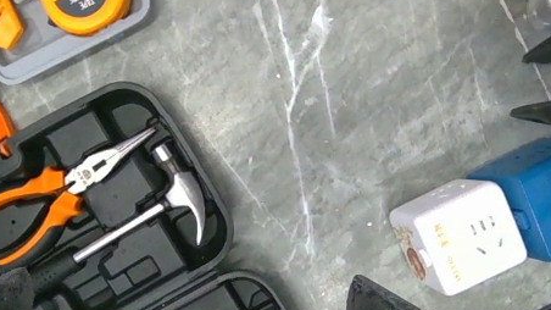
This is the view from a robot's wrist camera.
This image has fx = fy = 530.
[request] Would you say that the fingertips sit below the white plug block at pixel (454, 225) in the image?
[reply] yes
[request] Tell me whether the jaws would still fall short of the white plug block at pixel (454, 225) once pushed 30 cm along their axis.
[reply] no
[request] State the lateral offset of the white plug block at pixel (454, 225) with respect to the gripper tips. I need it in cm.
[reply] 15.4 to the right
